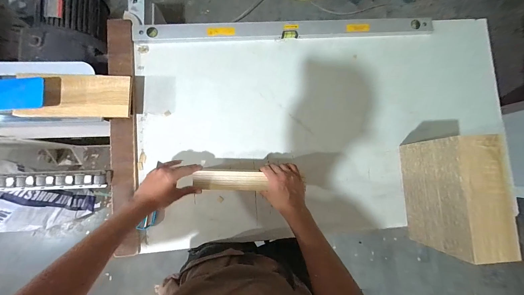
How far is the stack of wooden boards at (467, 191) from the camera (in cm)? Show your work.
Edges: (473, 135), (473, 264)
Real size ≈ 35.0 cm
Size in pixels = 264 − 135 = 129 px
Focal length ≈ 220 px
Distance = focal length × real size ÷ size in pixels = 220 × 35.0 ÷ 129 = 59.7 cm
